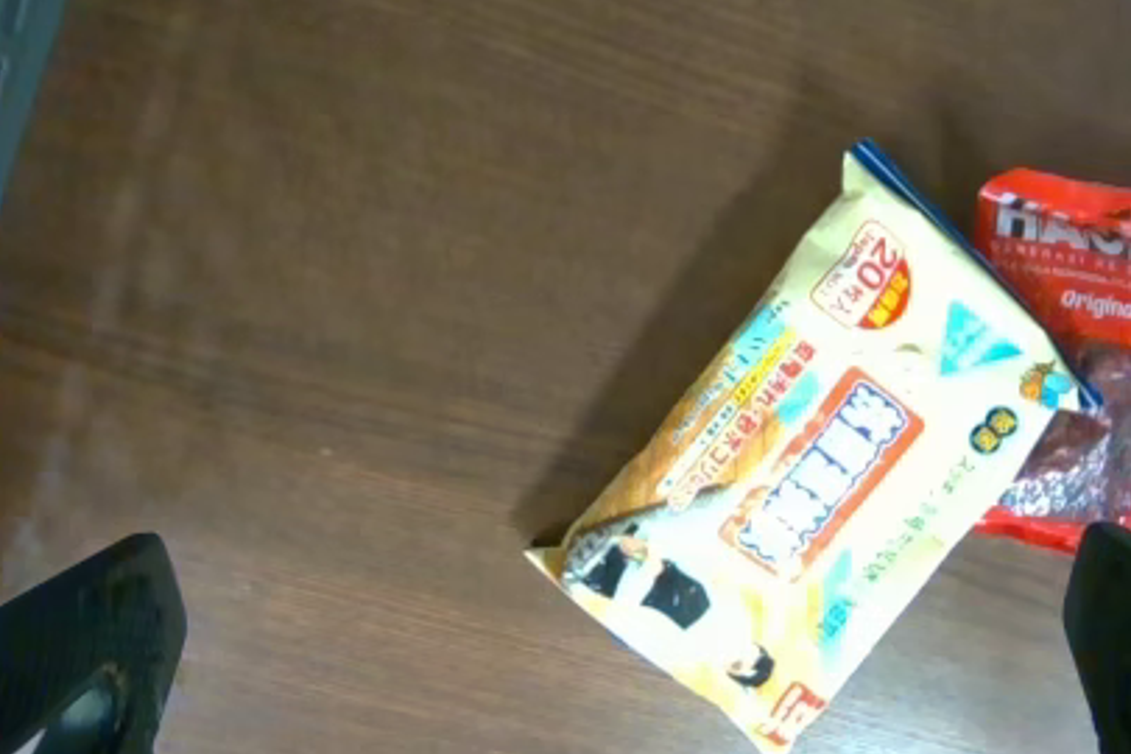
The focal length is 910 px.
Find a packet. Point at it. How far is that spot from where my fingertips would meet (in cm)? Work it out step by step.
Where the fingertips would meet: pixel (621, 582), depth: about 9.5 cm
Packet: pixel (841, 442), depth: about 34.4 cm
Ahead = object depth - fingertip depth = 34.4 - 9.5 = 24.9 cm
Right of the fingertips: about 8.1 cm
Down from the fingertips: about 3.5 cm
Distance = sqrt(ahead^2 + right^2 + down^2) = sqrt(24.9^2 + 8.1^2 + 3.5^2) = 26.4 cm
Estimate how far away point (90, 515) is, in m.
0.360
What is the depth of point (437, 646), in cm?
37.4
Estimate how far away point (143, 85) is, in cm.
35.7
